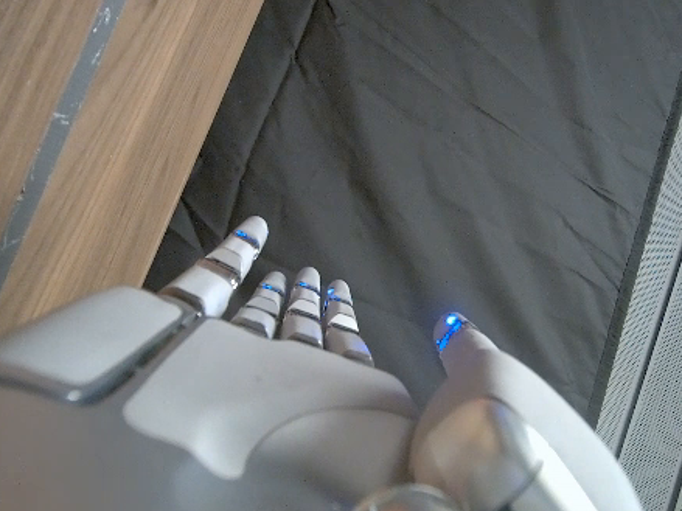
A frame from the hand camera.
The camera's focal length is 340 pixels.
Operator: depth of the surface at (255,106) relative to the surface at (42,216), how much more
Roughly is fine. Don't use digits.
Robot: two hundred sixty-nine millimetres
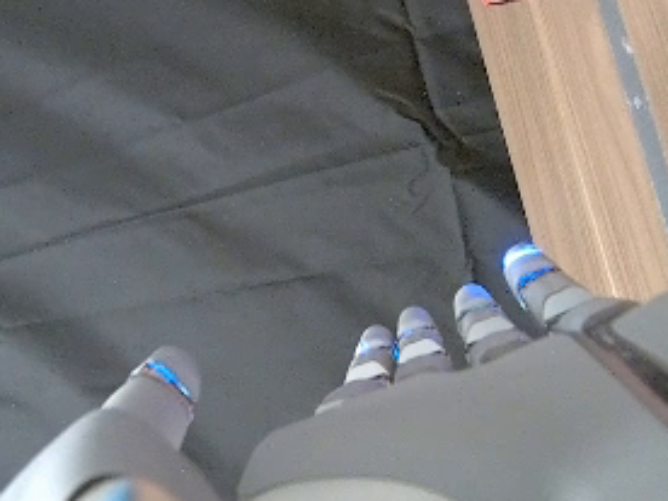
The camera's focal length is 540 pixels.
Operator: depth of the surface at (141,64) relative to the surface at (615,252), how much more
Roughly is fine. Don't use digits.
Robot: three hundred nine millimetres
